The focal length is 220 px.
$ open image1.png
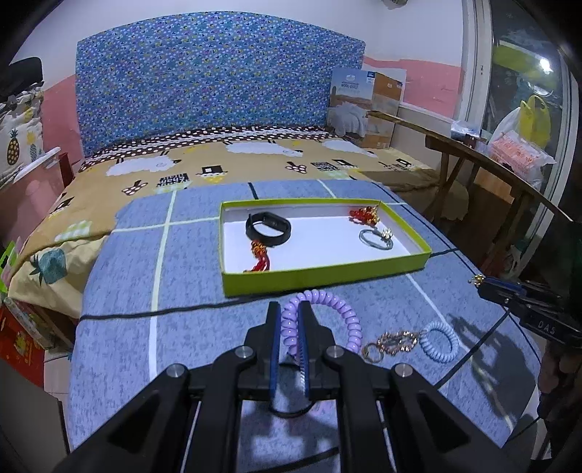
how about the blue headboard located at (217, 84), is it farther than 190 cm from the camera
No

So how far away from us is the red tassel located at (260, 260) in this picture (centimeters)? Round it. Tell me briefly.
About 26 cm from the camera.

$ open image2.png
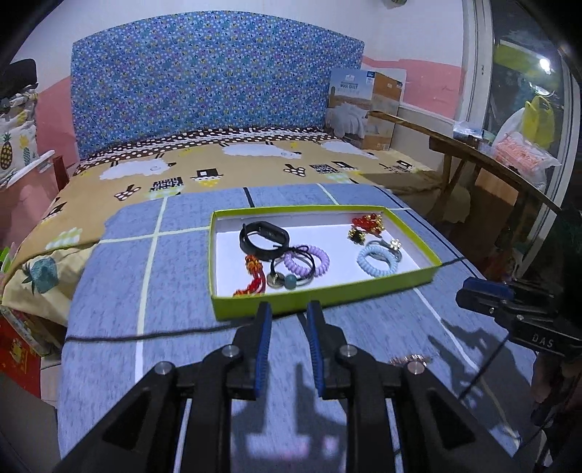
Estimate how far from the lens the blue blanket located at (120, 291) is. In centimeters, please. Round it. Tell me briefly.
It's 20 cm away.

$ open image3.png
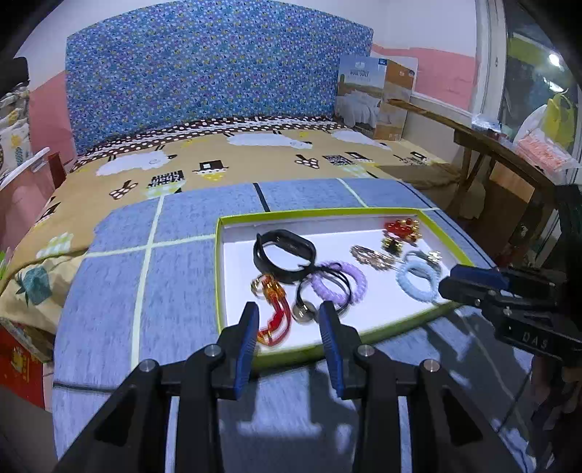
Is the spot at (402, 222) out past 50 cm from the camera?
No

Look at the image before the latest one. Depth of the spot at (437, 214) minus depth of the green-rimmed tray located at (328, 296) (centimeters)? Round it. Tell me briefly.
It's 60 cm farther away.

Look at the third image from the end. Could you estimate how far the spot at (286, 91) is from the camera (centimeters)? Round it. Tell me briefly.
The spot at (286, 91) sits about 120 cm away.

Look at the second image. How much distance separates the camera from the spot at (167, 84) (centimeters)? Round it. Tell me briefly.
Roughly 86 cm from the viewpoint.

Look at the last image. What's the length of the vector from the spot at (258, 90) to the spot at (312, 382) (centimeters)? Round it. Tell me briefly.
My estimate is 140 cm.

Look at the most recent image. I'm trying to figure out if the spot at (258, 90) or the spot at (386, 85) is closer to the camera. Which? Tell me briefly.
Going with the spot at (386, 85).

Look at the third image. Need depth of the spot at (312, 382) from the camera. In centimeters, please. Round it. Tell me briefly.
About 14 cm from the camera.

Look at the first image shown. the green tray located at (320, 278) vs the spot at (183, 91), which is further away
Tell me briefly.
That's the spot at (183, 91).

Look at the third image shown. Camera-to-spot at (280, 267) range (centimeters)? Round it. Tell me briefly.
I'd estimate 20 cm.

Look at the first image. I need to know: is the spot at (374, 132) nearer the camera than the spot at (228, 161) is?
No

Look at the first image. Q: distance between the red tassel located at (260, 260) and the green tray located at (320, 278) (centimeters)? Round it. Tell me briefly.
roughly 7 cm

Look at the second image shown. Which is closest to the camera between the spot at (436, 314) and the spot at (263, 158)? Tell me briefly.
The spot at (436, 314) is nearer the lens.

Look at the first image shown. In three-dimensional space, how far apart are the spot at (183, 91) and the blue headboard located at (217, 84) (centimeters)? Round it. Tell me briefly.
Approximately 21 cm.

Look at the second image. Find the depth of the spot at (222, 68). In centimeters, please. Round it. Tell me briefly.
The spot at (222, 68) sits about 94 cm away.

